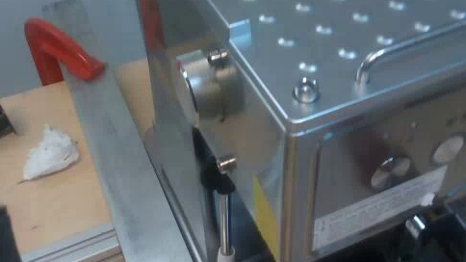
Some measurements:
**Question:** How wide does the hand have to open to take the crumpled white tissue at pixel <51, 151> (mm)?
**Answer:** Approx. 39 mm

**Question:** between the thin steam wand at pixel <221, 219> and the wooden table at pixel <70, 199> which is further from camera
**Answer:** The wooden table

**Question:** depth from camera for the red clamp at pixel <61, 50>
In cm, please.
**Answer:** Approx. 65.5 cm

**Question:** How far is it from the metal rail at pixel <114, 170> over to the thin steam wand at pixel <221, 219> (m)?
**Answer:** Approx. 0.176 m

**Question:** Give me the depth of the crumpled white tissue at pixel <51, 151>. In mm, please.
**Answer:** Approx. 600 mm

